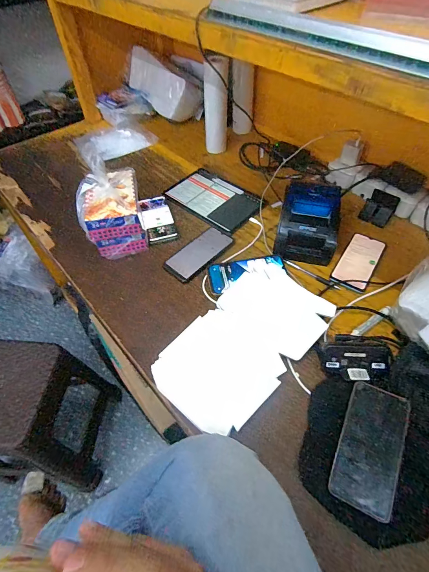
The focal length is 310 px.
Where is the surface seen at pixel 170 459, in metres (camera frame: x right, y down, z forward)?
(-0.056, 0.214, 0.399)

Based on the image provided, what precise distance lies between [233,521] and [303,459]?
0.577ft

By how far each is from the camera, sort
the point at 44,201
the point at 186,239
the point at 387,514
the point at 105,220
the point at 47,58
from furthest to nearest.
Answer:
the point at 47,58, the point at 44,201, the point at 186,239, the point at 105,220, the point at 387,514

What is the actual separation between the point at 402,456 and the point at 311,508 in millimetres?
145

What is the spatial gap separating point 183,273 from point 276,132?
2.030ft

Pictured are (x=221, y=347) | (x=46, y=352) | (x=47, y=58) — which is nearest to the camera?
(x=221, y=347)

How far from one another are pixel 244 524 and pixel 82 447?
0.91m

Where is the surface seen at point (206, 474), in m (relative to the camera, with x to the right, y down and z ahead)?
(-0.009, 0.210, 0.360)

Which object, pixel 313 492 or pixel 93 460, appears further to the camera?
pixel 93 460

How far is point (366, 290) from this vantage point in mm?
642

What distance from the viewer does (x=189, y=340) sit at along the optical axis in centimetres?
58.4

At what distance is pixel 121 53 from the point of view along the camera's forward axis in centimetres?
100.3

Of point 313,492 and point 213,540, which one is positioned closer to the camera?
point 213,540

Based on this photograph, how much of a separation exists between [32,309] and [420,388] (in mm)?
1608

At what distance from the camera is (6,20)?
124.6 centimetres

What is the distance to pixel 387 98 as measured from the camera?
37.7 cm

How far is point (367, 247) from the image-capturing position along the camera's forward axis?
705 mm

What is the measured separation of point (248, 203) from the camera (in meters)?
0.81

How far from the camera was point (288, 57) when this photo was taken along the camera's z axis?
43.7 centimetres

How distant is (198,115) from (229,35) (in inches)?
24.43

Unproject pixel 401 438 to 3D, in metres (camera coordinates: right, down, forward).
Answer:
(0.258, 0.210, 0.454)

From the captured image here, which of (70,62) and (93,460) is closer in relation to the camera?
(70,62)

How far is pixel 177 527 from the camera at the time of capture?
1.154 ft
